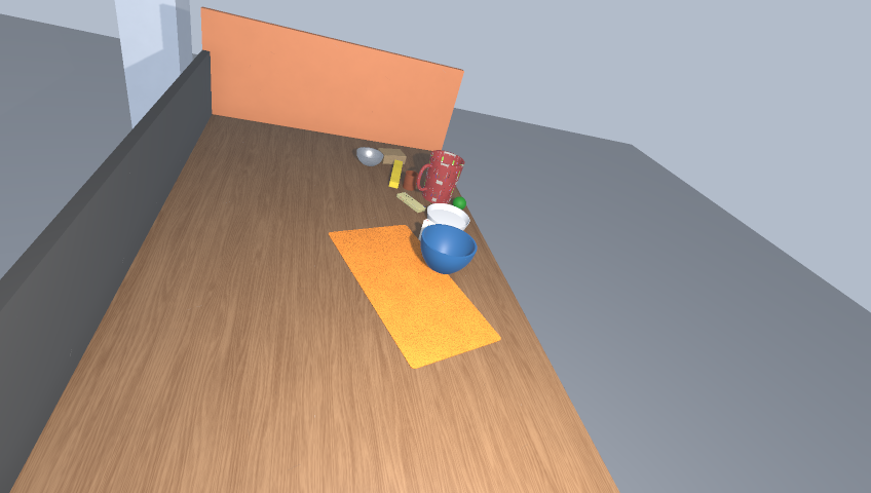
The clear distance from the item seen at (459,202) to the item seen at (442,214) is 0.014 meters.
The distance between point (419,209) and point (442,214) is 0.067 meters.
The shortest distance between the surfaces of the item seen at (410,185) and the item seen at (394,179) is 0.012 meters.
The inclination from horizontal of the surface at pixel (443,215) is 1 deg.
